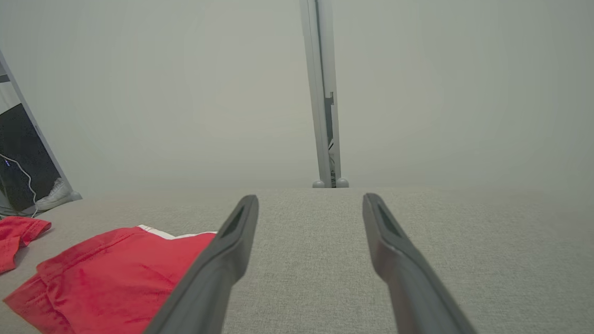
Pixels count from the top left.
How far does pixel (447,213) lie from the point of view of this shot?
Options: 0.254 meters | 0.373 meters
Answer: 0.373 meters
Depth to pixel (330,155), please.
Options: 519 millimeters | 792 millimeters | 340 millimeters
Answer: 792 millimeters
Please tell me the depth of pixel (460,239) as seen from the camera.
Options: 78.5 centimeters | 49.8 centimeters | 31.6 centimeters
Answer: 31.6 centimeters
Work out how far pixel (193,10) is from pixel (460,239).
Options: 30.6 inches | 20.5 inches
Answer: 30.6 inches
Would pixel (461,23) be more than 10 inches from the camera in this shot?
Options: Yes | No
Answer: Yes
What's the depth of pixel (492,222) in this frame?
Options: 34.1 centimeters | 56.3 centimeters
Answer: 34.1 centimeters
